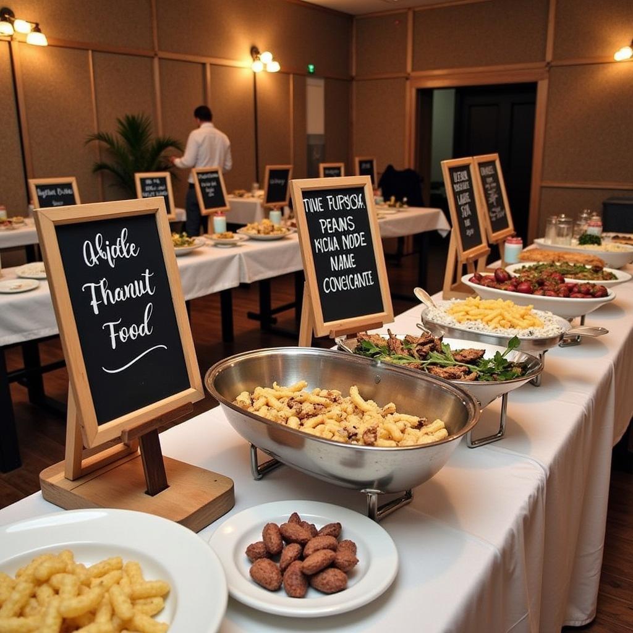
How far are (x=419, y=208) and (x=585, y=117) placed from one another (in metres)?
2.35

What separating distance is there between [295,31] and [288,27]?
0.13 meters

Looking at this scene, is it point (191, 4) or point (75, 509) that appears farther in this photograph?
point (191, 4)

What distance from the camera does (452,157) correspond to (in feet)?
31.0

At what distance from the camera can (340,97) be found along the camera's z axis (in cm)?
851

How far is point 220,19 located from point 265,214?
7.78 ft

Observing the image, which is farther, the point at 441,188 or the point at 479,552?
the point at 441,188

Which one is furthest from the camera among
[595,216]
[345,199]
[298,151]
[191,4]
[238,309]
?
[298,151]

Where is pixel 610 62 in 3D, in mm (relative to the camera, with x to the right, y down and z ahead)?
(3084, -2662, 6520)

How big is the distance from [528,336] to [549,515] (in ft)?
1.33

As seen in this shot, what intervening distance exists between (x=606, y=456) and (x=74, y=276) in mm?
1378

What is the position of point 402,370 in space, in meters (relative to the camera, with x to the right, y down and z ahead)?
(0.16, 0.10, 1.13)

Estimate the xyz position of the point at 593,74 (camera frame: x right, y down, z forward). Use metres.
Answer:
(2.97, -2.59, 6.65)

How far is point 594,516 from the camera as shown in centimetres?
159

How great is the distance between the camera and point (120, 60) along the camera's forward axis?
586 centimetres

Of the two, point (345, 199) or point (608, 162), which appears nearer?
point (345, 199)

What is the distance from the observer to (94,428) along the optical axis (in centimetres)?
89

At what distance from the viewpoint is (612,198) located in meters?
6.38

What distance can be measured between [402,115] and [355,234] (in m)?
7.12

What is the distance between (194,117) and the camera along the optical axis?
6.64 metres

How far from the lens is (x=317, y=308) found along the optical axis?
4.96ft

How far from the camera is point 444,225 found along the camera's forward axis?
5996 mm

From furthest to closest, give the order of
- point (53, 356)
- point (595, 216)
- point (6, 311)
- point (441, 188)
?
point (441, 188)
point (53, 356)
point (595, 216)
point (6, 311)
